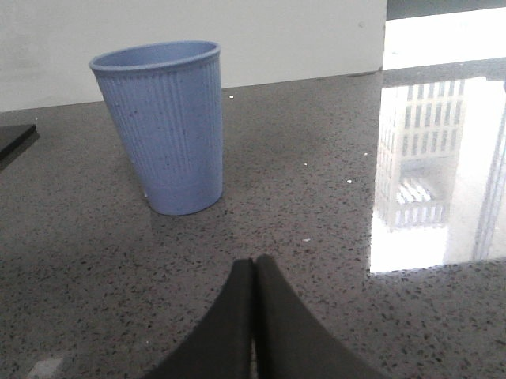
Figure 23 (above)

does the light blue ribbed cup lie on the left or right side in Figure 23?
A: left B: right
A: left
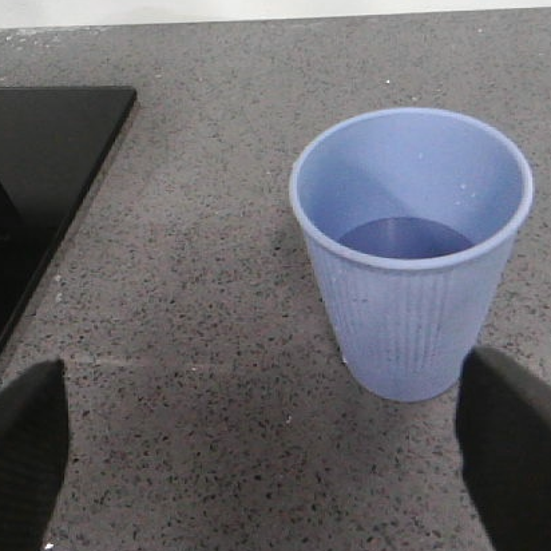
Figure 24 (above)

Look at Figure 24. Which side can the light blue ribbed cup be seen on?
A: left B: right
B: right
